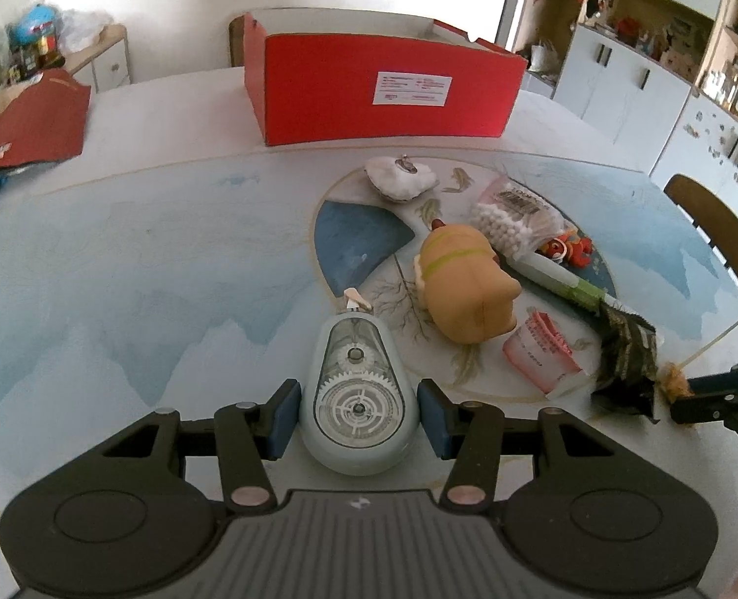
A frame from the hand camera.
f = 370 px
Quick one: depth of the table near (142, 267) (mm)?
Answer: around 203 mm
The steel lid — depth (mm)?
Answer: not in the image
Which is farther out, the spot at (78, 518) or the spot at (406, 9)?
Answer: the spot at (406, 9)
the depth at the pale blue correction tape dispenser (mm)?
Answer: around 136 mm
